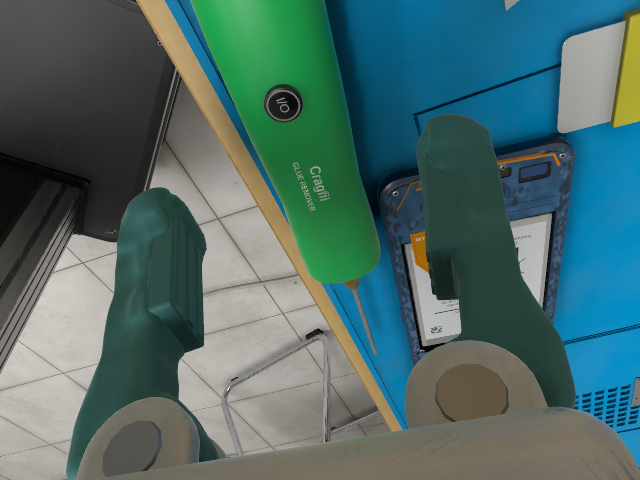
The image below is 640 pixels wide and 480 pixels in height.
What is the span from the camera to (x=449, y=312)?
231 mm

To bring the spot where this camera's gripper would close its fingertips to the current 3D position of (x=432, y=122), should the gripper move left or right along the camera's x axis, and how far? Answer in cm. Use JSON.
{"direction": "right", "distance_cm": 2.9}

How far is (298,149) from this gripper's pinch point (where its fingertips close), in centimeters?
2.0

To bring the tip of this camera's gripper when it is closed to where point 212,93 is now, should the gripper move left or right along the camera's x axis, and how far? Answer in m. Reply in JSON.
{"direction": "left", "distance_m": 0.032}

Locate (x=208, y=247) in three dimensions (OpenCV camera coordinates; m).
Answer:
(-0.289, 0.019, 1.227)

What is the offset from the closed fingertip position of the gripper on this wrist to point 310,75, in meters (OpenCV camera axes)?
(0.002, -0.030, 0.001)

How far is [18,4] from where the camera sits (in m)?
0.599

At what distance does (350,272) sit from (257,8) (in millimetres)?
96

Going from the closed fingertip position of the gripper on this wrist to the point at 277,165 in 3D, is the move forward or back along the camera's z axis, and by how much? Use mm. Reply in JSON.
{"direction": "forward", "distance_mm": 21}

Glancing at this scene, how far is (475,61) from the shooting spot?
155mm

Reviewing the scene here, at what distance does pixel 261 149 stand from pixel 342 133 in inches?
0.96

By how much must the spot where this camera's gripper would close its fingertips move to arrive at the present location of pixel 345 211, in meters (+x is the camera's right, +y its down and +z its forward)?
(0.013, 0.004, 0.035)

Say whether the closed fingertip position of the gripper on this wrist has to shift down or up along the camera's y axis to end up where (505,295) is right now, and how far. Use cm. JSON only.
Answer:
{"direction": "down", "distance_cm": 2.2}

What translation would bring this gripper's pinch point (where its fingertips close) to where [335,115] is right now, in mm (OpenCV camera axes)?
(9, -22, 12)

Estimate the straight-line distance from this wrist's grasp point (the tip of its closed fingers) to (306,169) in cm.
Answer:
2.2

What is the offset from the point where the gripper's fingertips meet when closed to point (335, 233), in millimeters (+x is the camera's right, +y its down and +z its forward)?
(10, 11, 39)

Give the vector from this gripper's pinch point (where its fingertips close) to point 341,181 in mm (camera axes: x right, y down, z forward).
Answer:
(11, -5, 27)

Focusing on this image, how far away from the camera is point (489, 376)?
6.4cm

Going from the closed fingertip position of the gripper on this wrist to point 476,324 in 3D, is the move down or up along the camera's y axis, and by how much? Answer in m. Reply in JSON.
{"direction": "down", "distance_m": 0.026}

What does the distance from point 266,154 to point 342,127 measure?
2.4 centimetres
